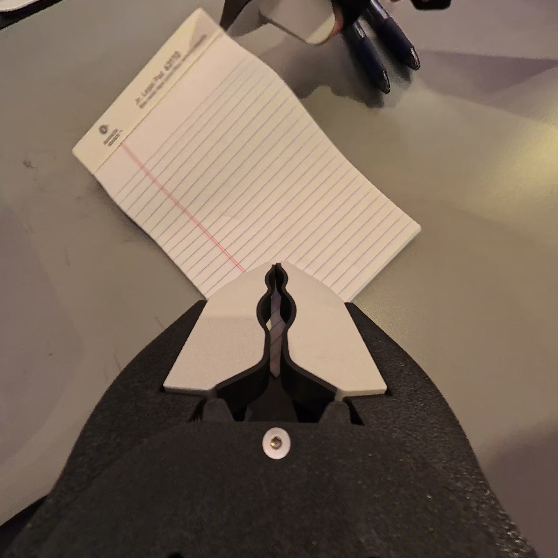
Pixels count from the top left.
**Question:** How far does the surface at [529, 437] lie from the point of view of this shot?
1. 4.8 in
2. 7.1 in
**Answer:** 1

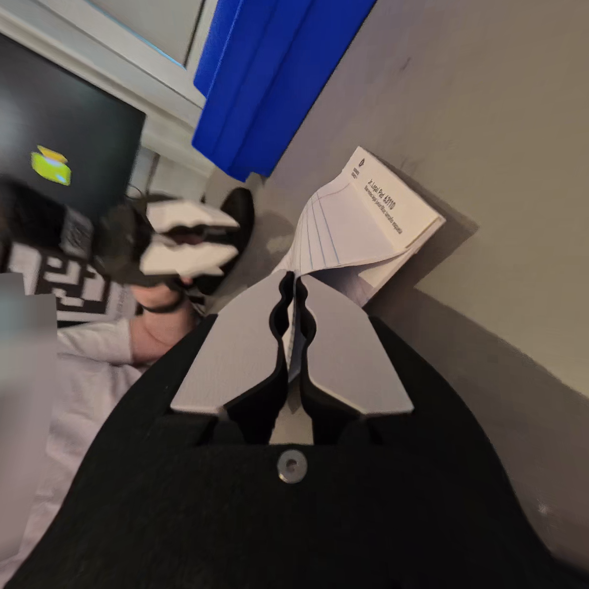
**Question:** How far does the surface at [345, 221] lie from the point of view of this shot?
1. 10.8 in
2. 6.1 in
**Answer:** 2

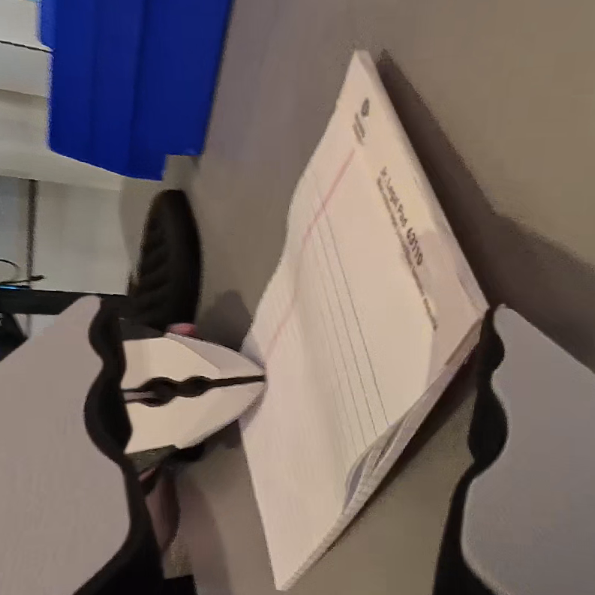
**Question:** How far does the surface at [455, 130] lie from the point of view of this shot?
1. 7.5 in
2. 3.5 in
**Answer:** 1

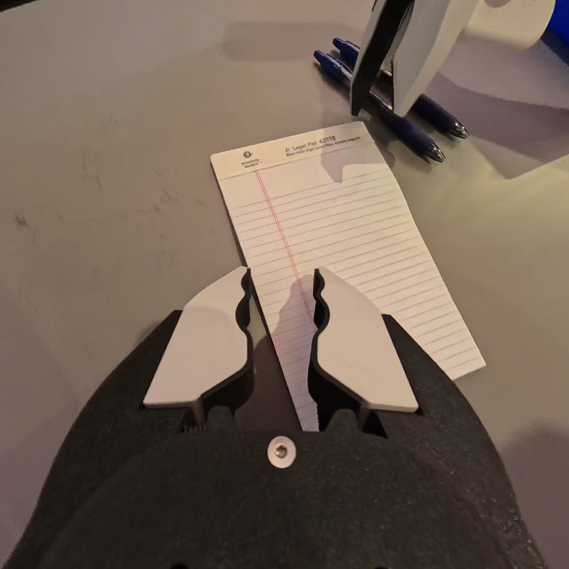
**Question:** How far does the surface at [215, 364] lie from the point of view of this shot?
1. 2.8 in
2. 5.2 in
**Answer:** 1

